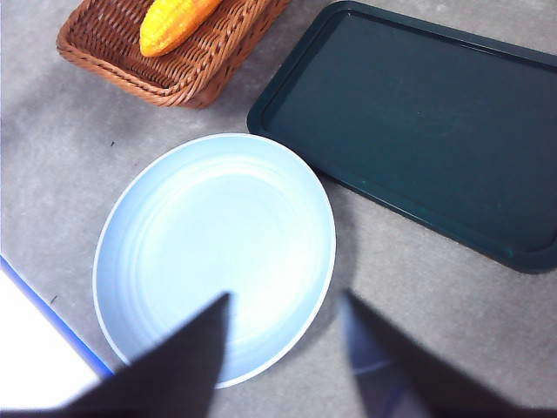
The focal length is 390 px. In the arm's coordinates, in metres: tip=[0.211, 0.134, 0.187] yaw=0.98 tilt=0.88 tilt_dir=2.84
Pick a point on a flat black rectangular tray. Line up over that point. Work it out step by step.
Flat black rectangular tray: pixel (418, 122)
Going straight down, the gripper lands at: (361, 356)
Error right in the picture ≈ 0.058 m
Error up in the picture ≈ 0.169 m
Picture right, in the arm's axes = (cos(yaw), sin(yaw)) = (cos(0.98), sin(0.98)) = (0.557, 0.830)
Picture up, in the arm's axes = (-sin(yaw), cos(yaw)) = (-0.830, 0.557)
Move = error right × picture right + error up × picture up = 0.058 × (0.557, 0.830) + 0.169 × (-0.830, 0.557) = (-0.108, 0.142) m
Target = tip + move = (0.211, 0.134) + (-0.108, 0.142) = (0.103, 0.276) m
Length of the move = √((-0.108)² + 0.142²) = 0.178 m
Lined up already (within 0.02 m)? 0.178 ≥ 0.02, so no
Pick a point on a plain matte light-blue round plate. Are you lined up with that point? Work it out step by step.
Plain matte light-blue round plate: pixel (213, 252)
Going straight down, the gripper lands at: (361, 356)
Error right in the picture ≈ -0.113 m
Error up in the picture ≈ 0.080 m
Picture right, in the arm's axes = (cos(yaw), sin(yaw)) = (cos(0.98), sin(0.98)) = (0.557, 0.830)
Picture up, in the arm's axes = (-sin(yaw), cos(yaw)) = (-0.830, 0.557)
Move = error right × picture right + error up × picture up = -0.113 × (0.557, 0.830) + 0.080 × (-0.830, 0.557) = (-0.129, -0.049) m
Target = tip + move = (0.211, 0.134) + (-0.129, -0.049) = (0.082, 0.085) m
Length of the move = √((-0.129)² + (-0.049)²) = 0.138 m
Lined up (within 0.02 m)? 0.138 ≥ 0.02, so no
